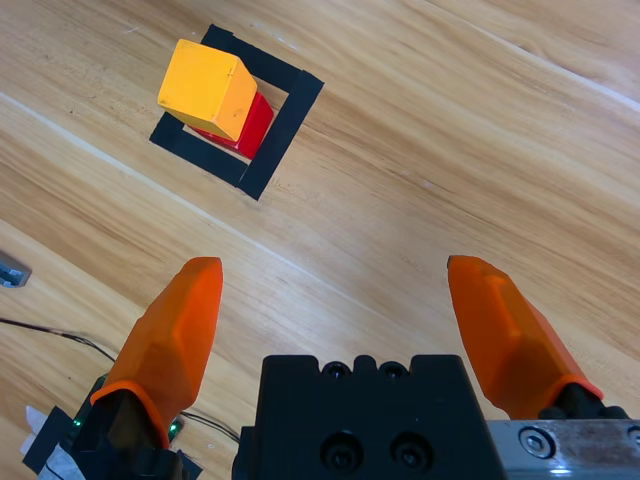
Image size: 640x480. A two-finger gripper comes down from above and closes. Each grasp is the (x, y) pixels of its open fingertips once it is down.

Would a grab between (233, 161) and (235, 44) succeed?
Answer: Yes

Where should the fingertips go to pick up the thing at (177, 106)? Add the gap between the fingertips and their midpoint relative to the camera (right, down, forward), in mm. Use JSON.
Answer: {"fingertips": [[161, 118], [272, 104]], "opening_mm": 74, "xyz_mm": [-66, -88, 250]}

